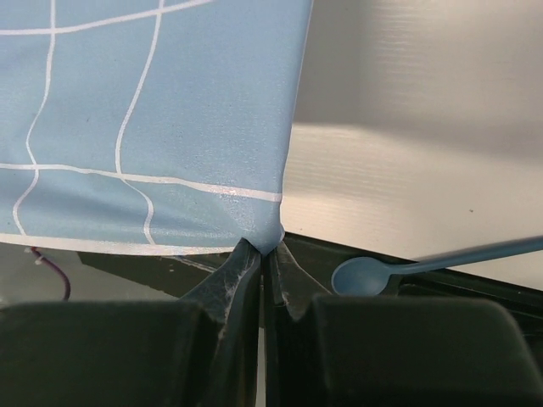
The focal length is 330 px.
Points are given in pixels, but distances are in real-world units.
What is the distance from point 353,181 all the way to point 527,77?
11.1cm

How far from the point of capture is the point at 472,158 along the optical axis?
198mm

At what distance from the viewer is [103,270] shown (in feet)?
1.411

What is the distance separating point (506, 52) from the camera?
167 millimetres

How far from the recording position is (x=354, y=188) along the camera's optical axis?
0.238 metres

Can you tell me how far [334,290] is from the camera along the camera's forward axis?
0.271 m

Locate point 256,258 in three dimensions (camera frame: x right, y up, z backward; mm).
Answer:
(-6, -18, -111)

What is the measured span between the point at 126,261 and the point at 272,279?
0.352 metres

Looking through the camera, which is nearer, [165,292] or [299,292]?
[299,292]

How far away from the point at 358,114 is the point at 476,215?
0.101 m

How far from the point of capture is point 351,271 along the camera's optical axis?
26.5cm

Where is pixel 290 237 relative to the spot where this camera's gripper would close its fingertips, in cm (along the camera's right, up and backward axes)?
(1.7, -1.0, -13.5)

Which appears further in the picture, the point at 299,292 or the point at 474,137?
the point at 474,137

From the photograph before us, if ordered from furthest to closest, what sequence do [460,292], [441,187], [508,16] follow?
1. [460,292]
2. [441,187]
3. [508,16]

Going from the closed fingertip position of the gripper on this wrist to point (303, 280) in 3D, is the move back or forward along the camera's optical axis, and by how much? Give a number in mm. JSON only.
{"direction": "back", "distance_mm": 57}

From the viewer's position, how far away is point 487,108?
0.182 m

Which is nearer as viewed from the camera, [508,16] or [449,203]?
[508,16]

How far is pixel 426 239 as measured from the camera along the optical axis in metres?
0.237

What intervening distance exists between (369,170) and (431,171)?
39 millimetres

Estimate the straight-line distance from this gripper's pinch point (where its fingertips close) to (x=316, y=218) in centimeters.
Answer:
12.1

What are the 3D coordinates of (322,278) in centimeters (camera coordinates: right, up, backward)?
(4.4, -6.5, -29.3)

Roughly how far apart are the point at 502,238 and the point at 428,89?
0.364ft

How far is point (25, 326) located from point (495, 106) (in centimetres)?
21.9

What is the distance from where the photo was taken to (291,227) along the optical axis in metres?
0.279

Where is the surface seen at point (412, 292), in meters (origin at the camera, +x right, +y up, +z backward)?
(0.108, -0.068, -0.257)

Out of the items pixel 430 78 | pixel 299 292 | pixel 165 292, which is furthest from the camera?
pixel 165 292

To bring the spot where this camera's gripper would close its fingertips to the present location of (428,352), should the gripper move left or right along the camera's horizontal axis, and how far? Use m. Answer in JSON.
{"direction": "right", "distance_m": 0.017}
